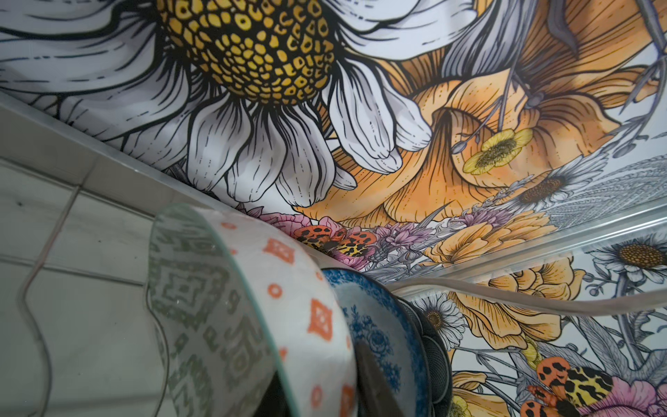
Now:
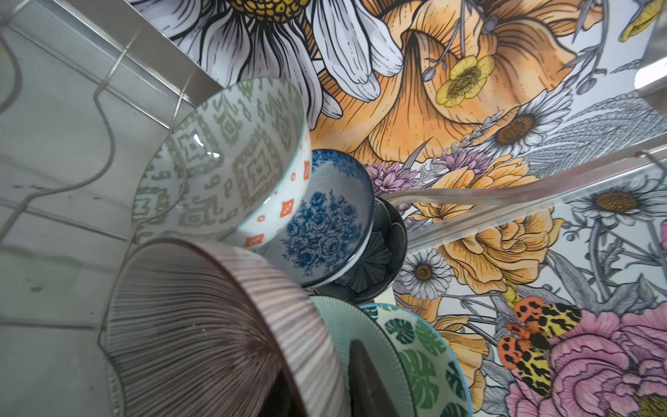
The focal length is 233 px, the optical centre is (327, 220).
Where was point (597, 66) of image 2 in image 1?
[640, 133]
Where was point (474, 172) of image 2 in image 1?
[493, 226]
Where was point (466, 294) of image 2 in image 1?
[482, 348]
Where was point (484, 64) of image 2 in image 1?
[521, 136]
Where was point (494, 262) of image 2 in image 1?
[511, 314]
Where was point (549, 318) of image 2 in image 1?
[577, 383]
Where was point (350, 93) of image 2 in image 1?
[367, 167]
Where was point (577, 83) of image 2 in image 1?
[615, 148]
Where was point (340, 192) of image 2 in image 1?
[366, 311]
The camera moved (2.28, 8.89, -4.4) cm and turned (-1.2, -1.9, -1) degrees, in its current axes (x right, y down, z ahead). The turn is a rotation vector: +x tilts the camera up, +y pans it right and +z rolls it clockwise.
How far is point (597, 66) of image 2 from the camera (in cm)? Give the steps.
Match in image 1: (640, 133)
Lens distortion: small, but non-square pixels can throw off triangulation
Depth ≈ 28.8 cm
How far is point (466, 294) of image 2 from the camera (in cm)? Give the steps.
Match in image 1: (482, 348)
Lens distortion: small, but non-square pixels can throw off triangulation
Depth ≈ 51.9 cm
